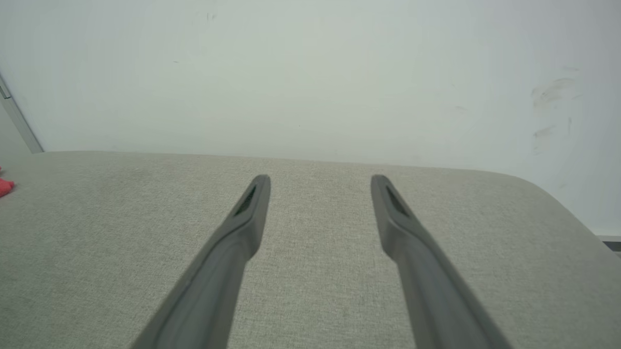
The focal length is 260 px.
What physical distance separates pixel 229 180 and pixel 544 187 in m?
0.758

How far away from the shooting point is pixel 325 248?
0.287 meters

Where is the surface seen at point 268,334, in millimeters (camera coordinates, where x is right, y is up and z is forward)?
(-35, -134, 213)

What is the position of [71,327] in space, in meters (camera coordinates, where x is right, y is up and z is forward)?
(-0.212, -0.136, 0.218)

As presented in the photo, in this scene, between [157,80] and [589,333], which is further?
[157,80]

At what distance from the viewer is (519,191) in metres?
0.405

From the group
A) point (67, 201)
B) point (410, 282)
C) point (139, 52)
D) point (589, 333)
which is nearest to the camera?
point (410, 282)

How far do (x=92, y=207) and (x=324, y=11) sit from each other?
1.706 feet

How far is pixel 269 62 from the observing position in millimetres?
553

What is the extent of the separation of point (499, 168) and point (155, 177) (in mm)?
751

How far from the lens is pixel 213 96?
23.90 inches

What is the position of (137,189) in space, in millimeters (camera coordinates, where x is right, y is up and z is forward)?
(-268, -23, 391)

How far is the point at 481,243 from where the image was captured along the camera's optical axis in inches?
11.63

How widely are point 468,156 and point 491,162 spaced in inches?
2.44

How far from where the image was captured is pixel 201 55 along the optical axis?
1.847ft

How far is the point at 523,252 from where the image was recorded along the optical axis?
11.24 inches

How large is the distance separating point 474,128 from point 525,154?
0.150 metres

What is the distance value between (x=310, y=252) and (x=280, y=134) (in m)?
0.407

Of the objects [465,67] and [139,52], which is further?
[139,52]

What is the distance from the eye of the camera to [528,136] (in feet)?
1.835

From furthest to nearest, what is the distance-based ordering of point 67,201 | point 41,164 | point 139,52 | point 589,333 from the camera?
point 139,52, point 41,164, point 67,201, point 589,333

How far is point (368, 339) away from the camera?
0.209m

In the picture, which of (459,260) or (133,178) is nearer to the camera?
(459,260)
